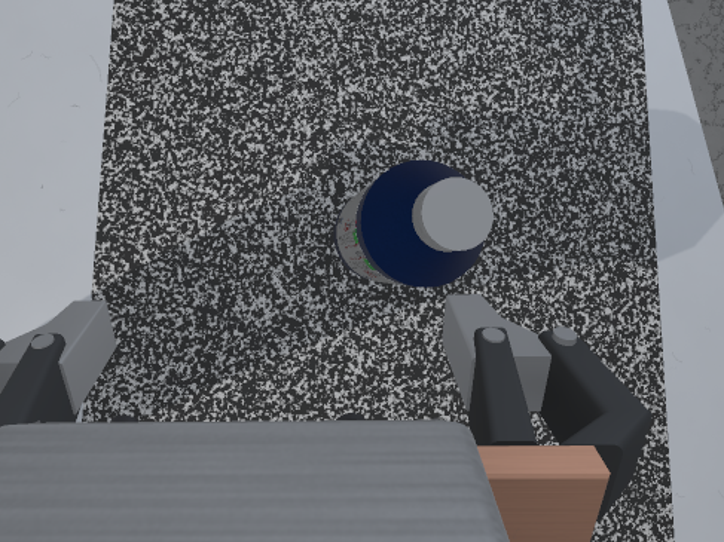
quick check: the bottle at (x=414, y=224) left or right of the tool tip Confirmed: right.
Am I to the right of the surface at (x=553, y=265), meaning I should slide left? no
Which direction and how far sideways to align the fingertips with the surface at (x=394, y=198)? About 0.046 m to the right, I think.
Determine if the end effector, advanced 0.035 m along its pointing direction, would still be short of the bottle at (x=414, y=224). yes
